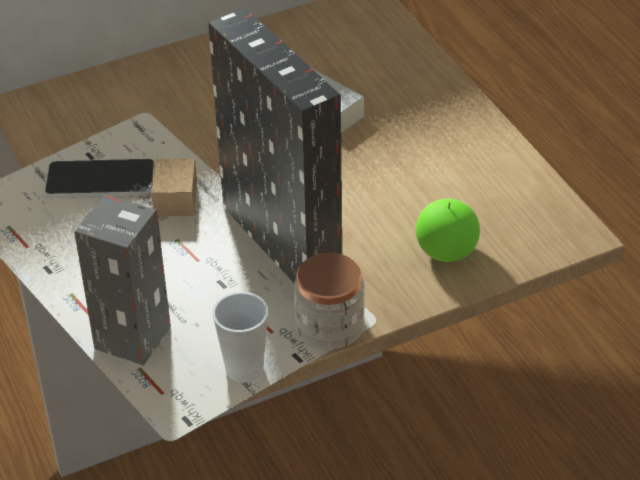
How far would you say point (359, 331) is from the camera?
196.6 cm

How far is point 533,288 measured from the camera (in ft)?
6.762

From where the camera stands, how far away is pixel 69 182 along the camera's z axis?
7.194ft

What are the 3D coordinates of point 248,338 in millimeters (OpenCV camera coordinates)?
(-85, 117, 1864)

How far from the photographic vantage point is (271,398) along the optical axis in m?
3.101

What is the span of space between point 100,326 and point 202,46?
0.648 metres

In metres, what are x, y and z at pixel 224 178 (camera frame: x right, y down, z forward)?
(-0.128, -0.083, 2.113)

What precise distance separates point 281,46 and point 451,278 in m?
0.387

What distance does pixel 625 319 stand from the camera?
3.240m

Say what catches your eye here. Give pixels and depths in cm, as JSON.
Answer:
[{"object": "cup", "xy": [241, 334], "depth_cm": 185.5}]

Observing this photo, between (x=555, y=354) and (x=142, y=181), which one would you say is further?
(x=555, y=354)

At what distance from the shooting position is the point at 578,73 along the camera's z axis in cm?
384.3

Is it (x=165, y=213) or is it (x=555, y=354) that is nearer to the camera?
(x=165, y=213)

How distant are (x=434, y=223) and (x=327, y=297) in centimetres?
20.9

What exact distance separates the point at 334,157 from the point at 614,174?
5.883ft

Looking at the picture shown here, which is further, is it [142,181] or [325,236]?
[142,181]

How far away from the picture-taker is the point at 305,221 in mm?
1938

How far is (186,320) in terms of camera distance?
2.007m
